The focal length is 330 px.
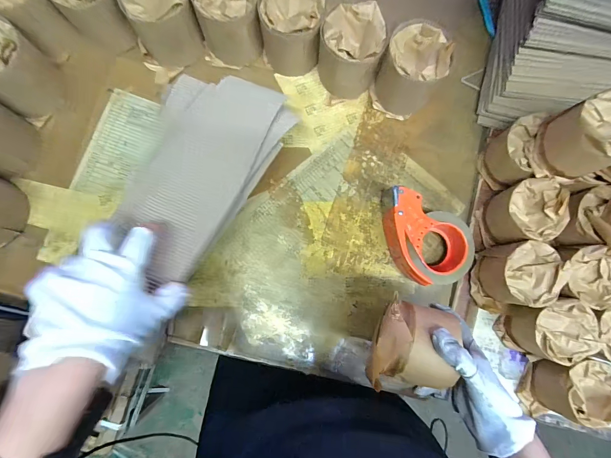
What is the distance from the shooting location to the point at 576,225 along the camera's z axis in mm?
485

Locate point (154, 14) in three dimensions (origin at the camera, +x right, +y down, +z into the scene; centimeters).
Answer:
(-21.4, -30.4, 50.9)

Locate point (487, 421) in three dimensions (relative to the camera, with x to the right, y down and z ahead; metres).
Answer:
(0.194, 0.205, 0.324)

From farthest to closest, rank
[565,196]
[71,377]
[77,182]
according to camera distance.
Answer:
1. [77,182]
2. [565,196]
3. [71,377]

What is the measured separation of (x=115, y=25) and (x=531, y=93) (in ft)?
2.13

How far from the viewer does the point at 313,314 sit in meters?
0.52

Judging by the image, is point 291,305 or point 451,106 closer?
point 291,305

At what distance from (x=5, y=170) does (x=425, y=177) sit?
66.2cm

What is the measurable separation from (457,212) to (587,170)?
182mm

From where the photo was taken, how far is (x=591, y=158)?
1.330ft

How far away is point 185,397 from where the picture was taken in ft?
4.16

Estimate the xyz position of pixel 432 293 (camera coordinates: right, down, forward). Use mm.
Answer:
(213, 109, 531)

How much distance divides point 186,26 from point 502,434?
0.67m

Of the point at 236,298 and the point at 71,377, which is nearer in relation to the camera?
the point at 71,377

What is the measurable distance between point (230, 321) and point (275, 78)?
16.41 inches

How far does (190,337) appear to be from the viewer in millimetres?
509

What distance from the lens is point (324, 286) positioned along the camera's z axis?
20.73 inches

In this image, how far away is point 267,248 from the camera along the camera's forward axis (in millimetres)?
533

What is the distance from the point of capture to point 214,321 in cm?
51.5

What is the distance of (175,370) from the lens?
4.207ft

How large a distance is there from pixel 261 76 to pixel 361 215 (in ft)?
0.98

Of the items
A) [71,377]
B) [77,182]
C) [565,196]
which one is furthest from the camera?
[77,182]
